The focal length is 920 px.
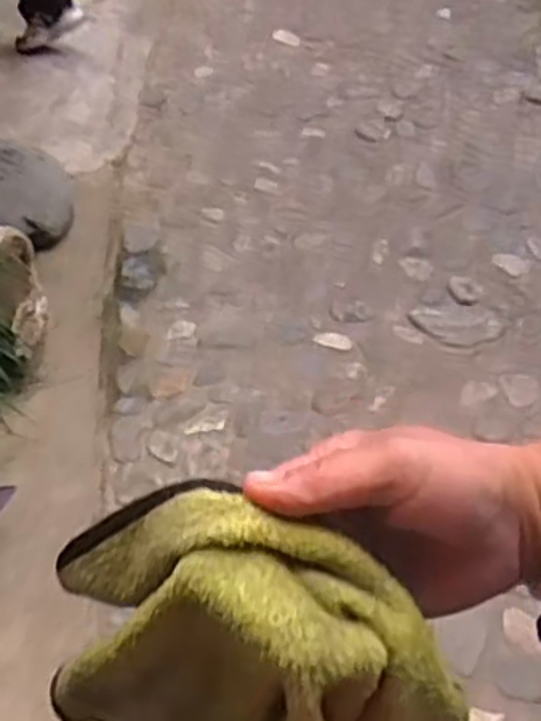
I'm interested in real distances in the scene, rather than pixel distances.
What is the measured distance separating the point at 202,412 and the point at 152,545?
58.28 inches

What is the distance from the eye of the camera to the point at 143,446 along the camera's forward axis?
1734mm

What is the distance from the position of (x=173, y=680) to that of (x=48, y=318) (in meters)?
1.62

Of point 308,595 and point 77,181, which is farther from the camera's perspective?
point 77,181

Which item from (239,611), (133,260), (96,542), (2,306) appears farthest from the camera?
(133,260)

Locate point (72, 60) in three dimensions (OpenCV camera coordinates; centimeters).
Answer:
(-61.0, -92.6, 277.4)

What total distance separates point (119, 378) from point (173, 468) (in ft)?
0.97

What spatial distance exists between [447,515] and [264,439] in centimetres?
141.7

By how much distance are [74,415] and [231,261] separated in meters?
0.58

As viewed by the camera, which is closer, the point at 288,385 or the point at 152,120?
the point at 288,385

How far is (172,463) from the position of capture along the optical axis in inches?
66.98

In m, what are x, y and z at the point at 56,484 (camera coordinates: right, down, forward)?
(-0.367, 0.212, 1.578)

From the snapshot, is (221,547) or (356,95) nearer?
(221,547)

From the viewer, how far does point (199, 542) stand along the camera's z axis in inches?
13.22

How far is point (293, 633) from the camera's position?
32.4 cm

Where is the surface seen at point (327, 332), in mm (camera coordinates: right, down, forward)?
(124, -62, 2006)

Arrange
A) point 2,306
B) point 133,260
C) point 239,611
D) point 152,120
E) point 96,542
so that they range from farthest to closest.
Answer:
point 152,120
point 133,260
point 2,306
point 96,542
point 239,611

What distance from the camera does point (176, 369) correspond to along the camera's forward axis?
192.6cm

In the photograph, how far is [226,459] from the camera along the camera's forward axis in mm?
1727

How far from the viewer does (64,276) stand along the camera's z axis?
210.4cm

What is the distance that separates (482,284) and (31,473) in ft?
3.63

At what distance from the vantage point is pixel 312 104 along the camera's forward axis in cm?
269.3

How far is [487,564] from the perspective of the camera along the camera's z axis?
0.37m
